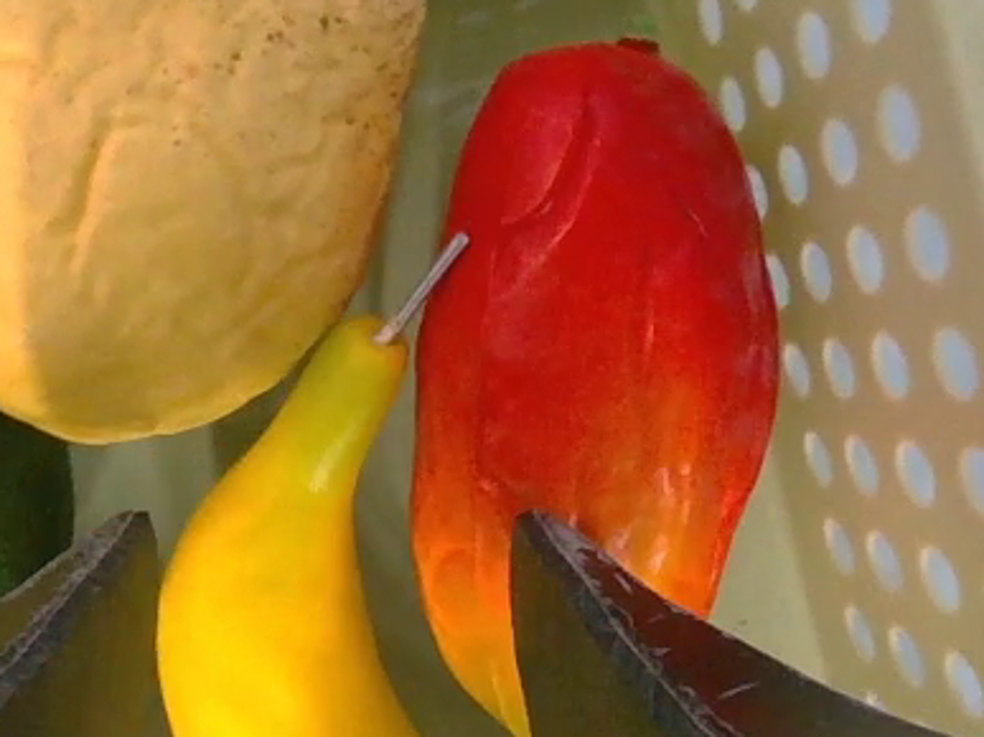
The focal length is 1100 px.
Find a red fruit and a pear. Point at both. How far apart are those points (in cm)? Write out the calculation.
Red fruit: at (601, 316), depth ≈ 14.6 cm
Pear: at (151, 90), depth ≈ 13.9 cm
Difference in the image plane ≈ 6.5 cm
Depth difference = 14.6 − 13.9 = 0.7 cm
Straight-line distance = √(difference in the image plane² + depth difference²) = √(6.5² + 0.7²) = 6.5 cm
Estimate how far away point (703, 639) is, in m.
0.098
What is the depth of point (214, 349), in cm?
14.8
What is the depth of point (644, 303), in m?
0.147
